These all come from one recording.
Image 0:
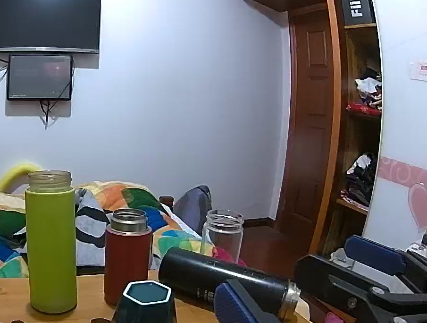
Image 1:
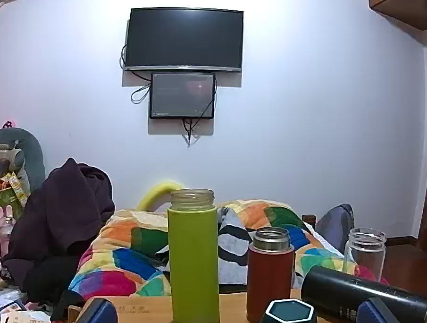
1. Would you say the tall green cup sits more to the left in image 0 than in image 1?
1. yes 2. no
1
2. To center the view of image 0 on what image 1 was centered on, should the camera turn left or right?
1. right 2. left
2
